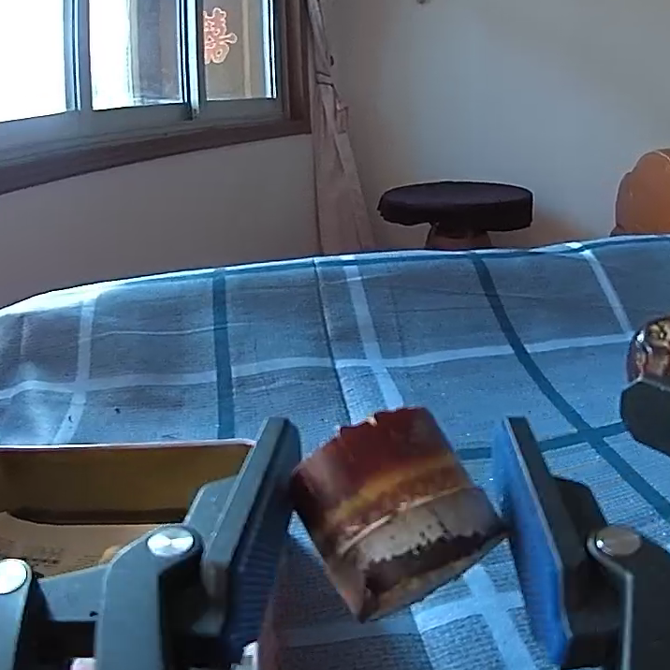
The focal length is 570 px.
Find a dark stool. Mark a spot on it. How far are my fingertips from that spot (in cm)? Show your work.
Where the fingertips would meet: pixel (392, 436), depth ≈ 13.1 cm
Dark stool: pixel (459, 211), depth ≈ 207.0 cm
Ahead = object depth − fingertip depth = 207.0 − 13.1 = 193.9 cm
Right of the fingertips ≈ 24.1 cm
Down from the fingertips ≈ -31.4 cm
Distance = √(ahead² + right² + down²) = √(193.9² + 24.1² + (-31.4)²) = 197.9 cm
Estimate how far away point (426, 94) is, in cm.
249.8
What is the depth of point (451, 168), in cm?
256.4
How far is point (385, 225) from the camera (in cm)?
258.5
